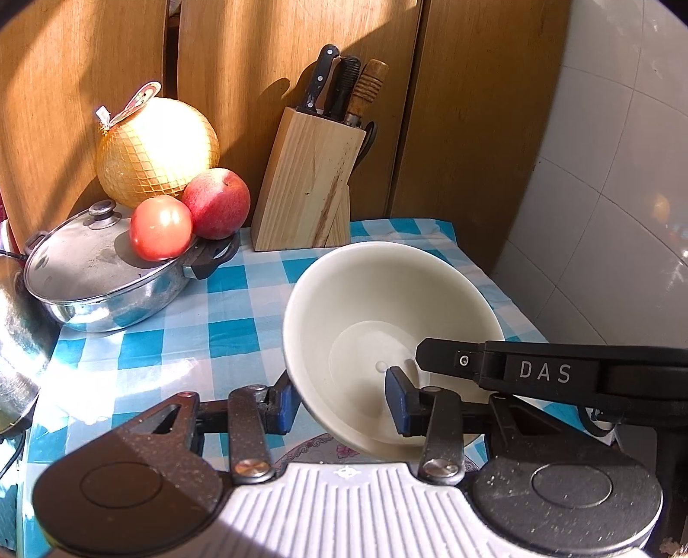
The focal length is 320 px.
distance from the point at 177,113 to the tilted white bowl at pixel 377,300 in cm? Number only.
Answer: 32.7
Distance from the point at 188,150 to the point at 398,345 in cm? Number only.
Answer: 32.1
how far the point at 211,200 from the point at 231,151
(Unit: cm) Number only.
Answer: 17.9
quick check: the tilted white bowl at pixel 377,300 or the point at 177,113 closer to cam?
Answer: tilted white bowl at pixel 377,300
